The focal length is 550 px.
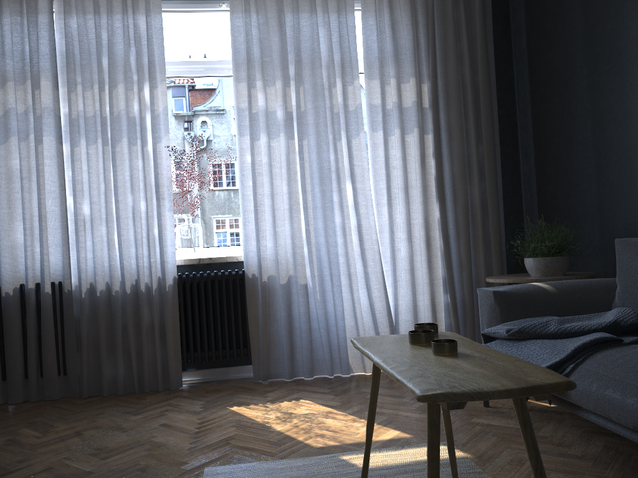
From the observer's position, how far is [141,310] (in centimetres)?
350

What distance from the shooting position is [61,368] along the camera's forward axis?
11.5 ft

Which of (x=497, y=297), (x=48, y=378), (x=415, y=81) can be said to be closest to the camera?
(x=497, y=297)

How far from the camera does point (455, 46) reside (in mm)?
3801

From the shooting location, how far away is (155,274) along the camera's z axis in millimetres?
3519

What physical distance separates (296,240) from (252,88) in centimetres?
104

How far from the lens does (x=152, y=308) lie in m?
3.53

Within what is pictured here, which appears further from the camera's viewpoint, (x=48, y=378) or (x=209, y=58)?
(x=209, y=58)

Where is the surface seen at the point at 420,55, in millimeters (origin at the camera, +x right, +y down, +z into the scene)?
(695, -1317, 3772)

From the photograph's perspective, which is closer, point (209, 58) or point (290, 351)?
point (290, 351)

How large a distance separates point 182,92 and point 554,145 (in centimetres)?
260

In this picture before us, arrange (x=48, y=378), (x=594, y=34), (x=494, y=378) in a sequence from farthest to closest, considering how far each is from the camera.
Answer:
1. (x=48, y=378)
2. (x=594, y=34)
3. (x=494, y=378)

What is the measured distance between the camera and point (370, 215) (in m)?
3.72

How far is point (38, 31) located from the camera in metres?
3.53

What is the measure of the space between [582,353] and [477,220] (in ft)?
6.31

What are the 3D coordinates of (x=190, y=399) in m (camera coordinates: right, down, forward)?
(-0.76, 0.90, 3.27)

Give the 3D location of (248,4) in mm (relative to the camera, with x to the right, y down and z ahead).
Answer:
(-461, -1600, 3632)

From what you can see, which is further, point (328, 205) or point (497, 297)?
point (328, 205)

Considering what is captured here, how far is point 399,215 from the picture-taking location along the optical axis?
3.74 meters

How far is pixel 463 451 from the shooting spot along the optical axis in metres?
2.18

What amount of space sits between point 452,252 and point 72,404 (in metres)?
2.61

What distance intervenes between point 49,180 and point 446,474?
2941 millimetres

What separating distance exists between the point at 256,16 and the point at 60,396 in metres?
2.77
